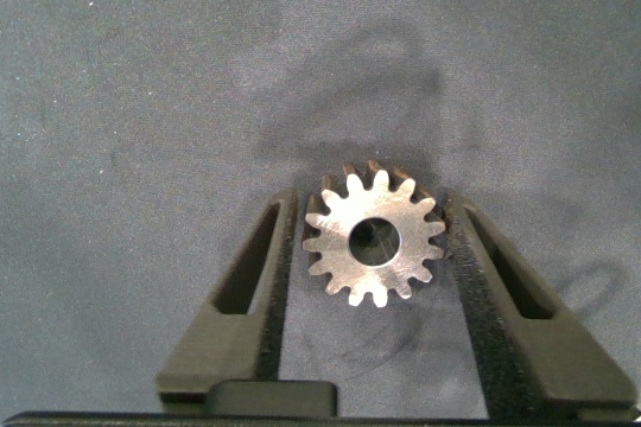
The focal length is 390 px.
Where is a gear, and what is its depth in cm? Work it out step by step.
Position in the image: (369, 235)
Edges: (307, 230), (431, 237)
Apparent span = √((431 - 307)² + (237 - 230)²) = 124 px
Actual span ≈ 3.8 cm
Depth = focal length × actual span / apparent span = 390 × 3.8 / 124 = 12.0 cm
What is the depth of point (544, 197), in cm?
14.0
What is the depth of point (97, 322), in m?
0.144
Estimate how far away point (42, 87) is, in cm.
12.3
